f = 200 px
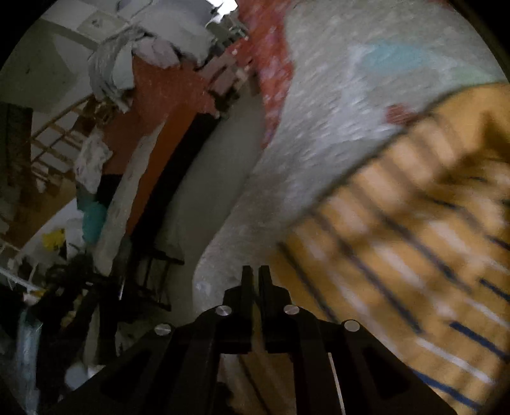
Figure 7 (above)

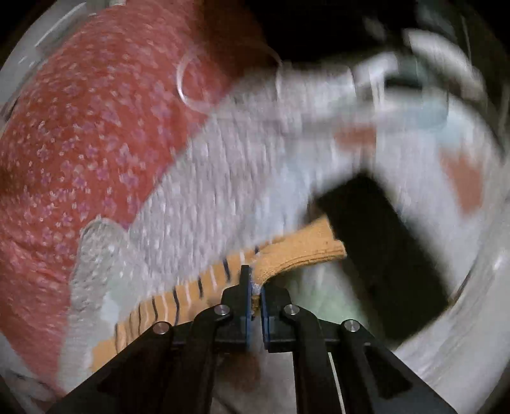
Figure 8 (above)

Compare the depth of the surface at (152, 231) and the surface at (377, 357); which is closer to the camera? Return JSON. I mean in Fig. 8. {"result": "surface at (377, 357)"}
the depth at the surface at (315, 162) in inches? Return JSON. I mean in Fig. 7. {"result_in": 7.2}
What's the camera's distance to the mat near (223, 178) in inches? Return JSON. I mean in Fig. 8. {"result_in": 11.2}
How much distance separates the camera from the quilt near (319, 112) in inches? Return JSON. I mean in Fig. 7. {"result_in": 8.0}
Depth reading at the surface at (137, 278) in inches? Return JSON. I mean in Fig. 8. {"result_in": 11.1}
